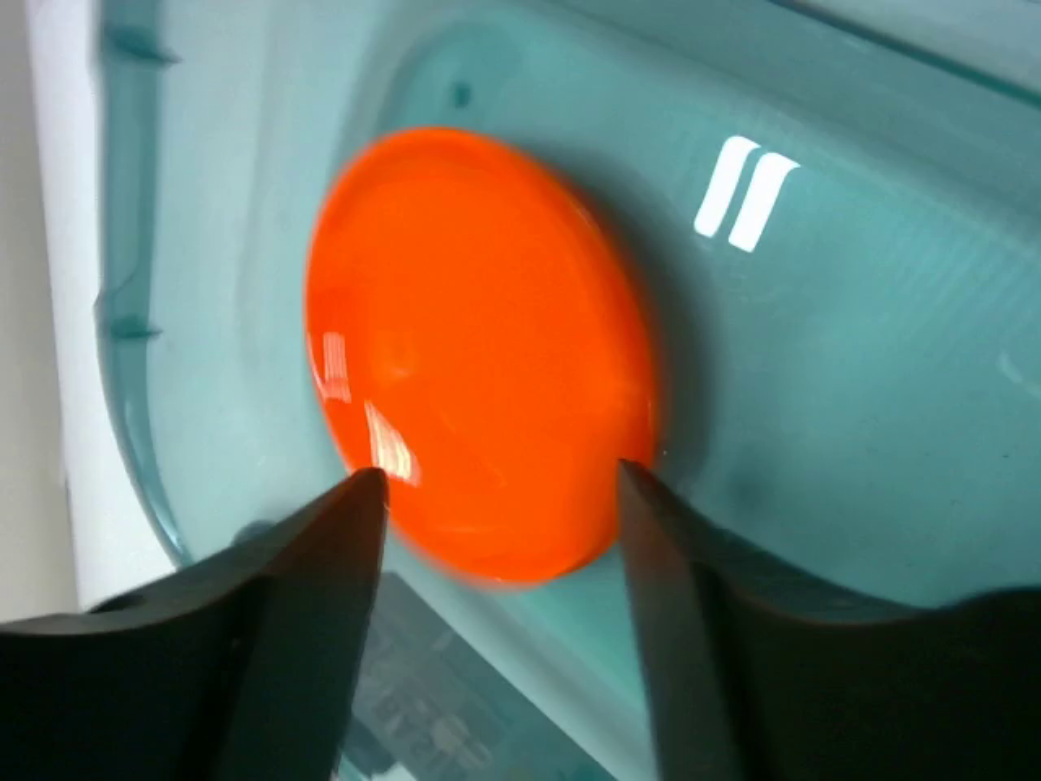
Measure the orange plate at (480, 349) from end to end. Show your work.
True span ≈ 14.5 cm
Opposite edges: (391, 135), (570, 571)
Apparent span = sqrt((570 - 391)^2 + (571 - 135)^2) = 471 px
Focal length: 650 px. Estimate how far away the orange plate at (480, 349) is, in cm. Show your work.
Depth = focal length * true span / apparent span = 650 * 14.5 / 471 = 20.0 cm
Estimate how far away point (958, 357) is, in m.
0.148
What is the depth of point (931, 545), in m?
0.162
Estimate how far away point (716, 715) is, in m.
0.074
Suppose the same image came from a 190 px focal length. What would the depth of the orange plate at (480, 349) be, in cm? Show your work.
Depth = focal length * true span / apparent span = 190 * 14.5 / 471 = 5.8 cm
